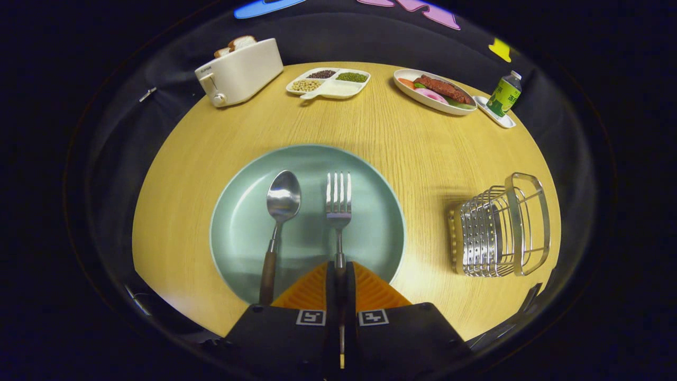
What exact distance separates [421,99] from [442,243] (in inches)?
11.14

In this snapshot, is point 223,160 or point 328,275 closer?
point 328,275

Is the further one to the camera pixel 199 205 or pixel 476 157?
pixel 476 157

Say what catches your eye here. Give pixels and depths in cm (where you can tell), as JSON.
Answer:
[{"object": "divided dish", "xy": [329, 82], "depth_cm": 27.4}, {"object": "fork", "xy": [338, 201], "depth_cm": 17.6}, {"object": "green plate", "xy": [240, 233], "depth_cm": 16.4}, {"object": "small tray", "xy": [505, 122]}, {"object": "wire cutlery holder", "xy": [500, 229]}, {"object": "oval dish", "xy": [435, 91], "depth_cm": 26.6}]

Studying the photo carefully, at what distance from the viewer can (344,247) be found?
0.162 m

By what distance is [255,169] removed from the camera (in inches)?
7.11

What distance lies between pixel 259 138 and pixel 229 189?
0.119 m

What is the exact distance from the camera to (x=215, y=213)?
150 millimetres

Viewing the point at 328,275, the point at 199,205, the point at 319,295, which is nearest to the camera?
the point at 319,295

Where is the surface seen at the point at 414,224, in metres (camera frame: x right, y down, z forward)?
(0.078, 0.034, 0.176)

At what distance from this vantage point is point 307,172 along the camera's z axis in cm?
19.4

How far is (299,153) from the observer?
19.2cm

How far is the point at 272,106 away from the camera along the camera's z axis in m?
0.273

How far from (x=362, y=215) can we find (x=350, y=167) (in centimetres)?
6.3

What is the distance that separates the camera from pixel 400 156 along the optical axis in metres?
0.213

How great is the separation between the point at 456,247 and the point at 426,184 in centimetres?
9.5

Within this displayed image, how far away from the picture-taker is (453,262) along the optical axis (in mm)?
154

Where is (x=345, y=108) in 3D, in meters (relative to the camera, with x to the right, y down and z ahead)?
(0.005, -0.174, 0.259)
